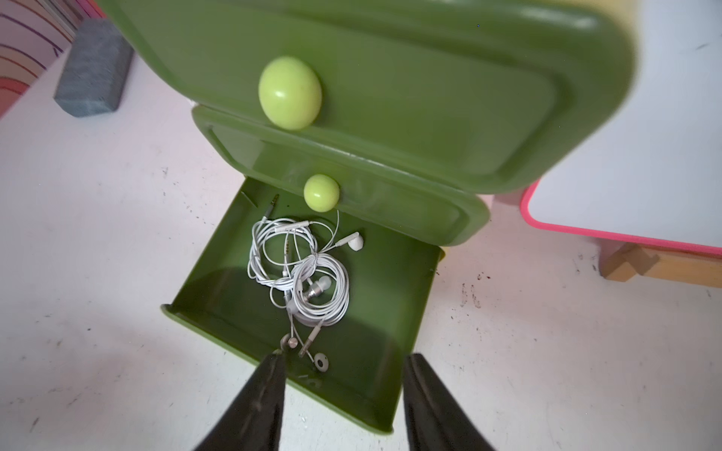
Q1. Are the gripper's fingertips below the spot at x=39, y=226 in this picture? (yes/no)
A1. Yes.

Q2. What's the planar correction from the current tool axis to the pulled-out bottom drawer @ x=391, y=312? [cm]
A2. 4.0 cm to the right, then 9.2 cm down.

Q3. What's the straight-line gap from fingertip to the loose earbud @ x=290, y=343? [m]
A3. 0.157 m.

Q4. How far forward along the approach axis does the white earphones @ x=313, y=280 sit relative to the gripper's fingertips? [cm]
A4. 14.5 cm.

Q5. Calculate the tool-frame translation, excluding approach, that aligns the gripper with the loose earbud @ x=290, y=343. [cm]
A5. 5.5 cm to the left, then 10.7 cm down.

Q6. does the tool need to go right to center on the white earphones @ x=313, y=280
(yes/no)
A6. No.

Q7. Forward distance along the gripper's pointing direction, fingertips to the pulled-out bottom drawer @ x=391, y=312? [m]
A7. 0.121 m.

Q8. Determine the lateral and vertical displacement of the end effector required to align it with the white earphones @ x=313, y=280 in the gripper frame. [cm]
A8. 3.8 cm to the left, then 7.5 cm down.

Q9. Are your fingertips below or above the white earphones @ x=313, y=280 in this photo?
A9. Below.

